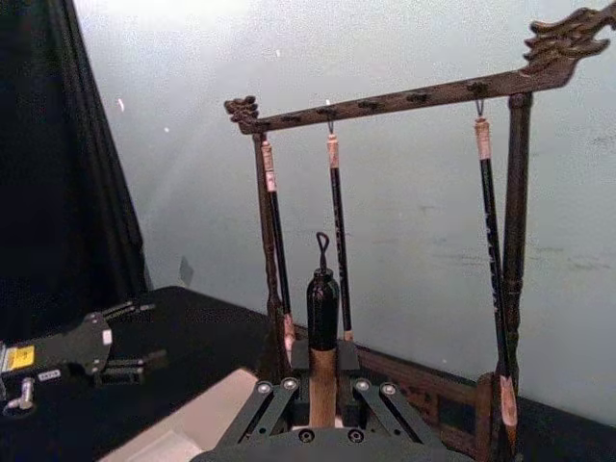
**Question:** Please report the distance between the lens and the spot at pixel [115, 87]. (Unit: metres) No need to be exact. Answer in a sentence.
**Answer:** The distance between the lens and the spot at pixel [115, 87] is 0.89 meters.

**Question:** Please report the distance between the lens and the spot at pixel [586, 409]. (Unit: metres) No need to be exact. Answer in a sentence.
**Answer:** The distance between the lens and the spot at pixel [586, 409] is 0.40 meters.

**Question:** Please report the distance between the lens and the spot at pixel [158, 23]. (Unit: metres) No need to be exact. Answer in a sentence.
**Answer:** The distance between the lens and the spot at pixel [158, 23] is 0.72 meters.

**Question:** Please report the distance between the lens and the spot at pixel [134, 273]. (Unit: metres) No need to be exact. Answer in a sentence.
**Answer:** The distance between the lens and the spot at pixel [134, 273] is 1.02 meters.

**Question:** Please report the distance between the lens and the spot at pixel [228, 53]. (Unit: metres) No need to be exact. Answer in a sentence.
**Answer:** The distance between the lens and the spot at pixel [228, 53] is 0.62 meters.

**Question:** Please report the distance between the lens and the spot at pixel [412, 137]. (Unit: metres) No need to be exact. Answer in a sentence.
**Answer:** The distance between the lens and the spot at pixel [412, 137] is 0.45 meters.

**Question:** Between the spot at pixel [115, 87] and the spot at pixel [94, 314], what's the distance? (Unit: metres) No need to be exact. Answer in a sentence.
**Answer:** The segment joining the spot at pixel [115, 87] and the spot at pixel [94, 314] has a length of 0.66 meters.

